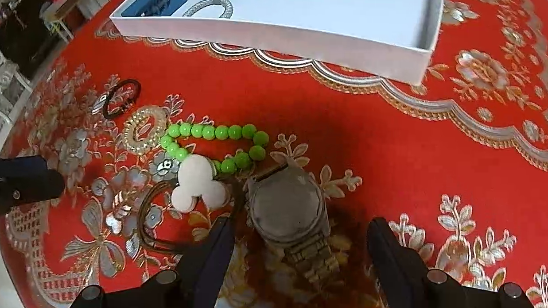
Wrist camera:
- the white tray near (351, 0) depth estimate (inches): 8.7
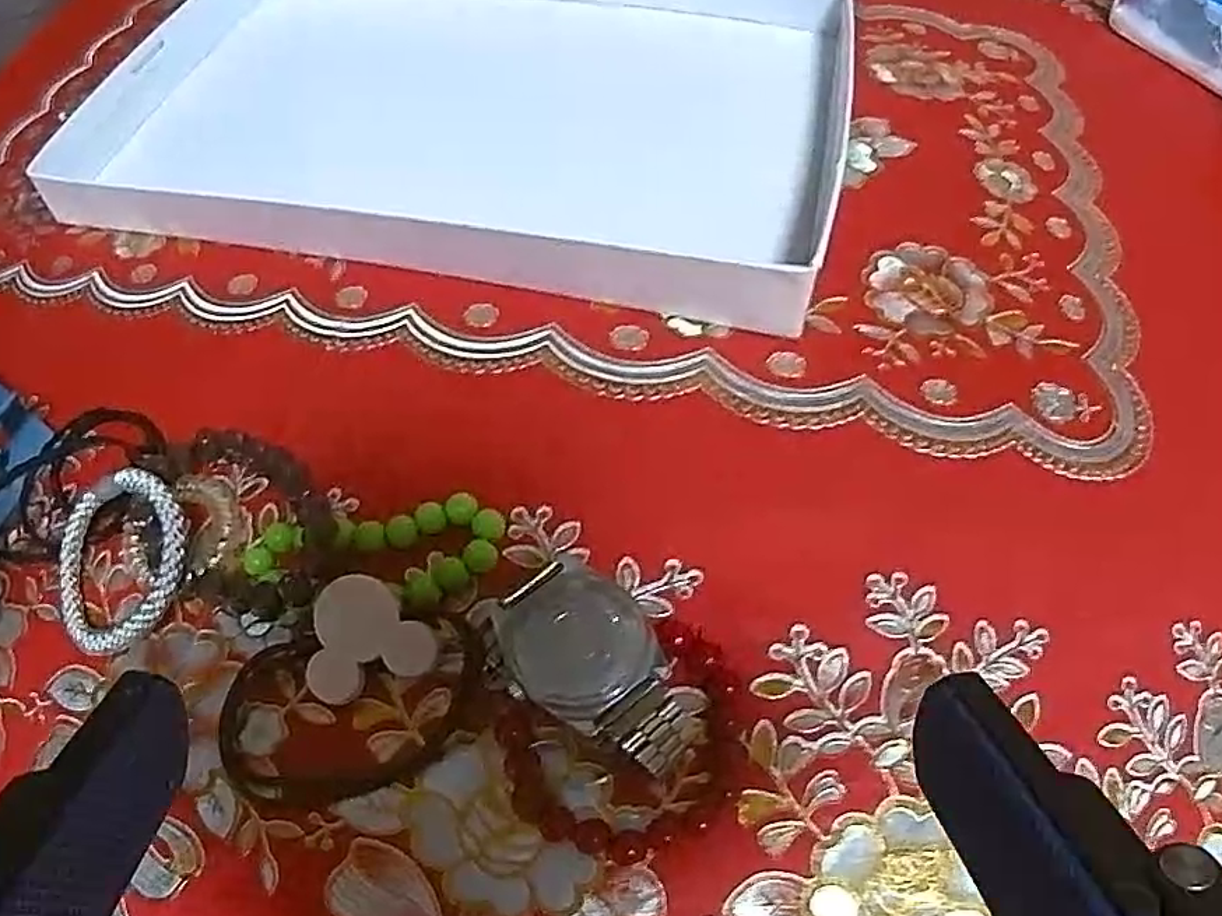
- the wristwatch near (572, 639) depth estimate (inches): 8.0
